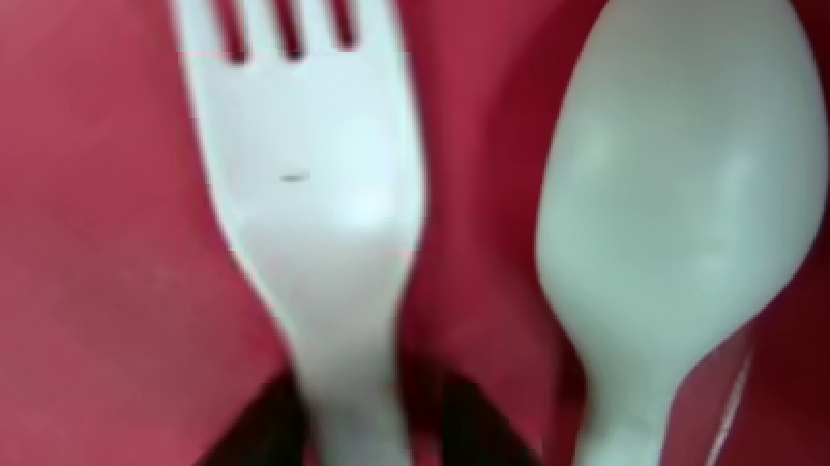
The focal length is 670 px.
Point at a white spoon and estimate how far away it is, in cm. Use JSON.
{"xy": [677, 181], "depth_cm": 7.2}
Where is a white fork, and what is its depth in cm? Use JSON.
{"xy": [305, 181], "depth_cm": 7.8}
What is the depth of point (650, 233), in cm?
7.4
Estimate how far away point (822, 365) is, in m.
0.089
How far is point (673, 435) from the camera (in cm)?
10.0
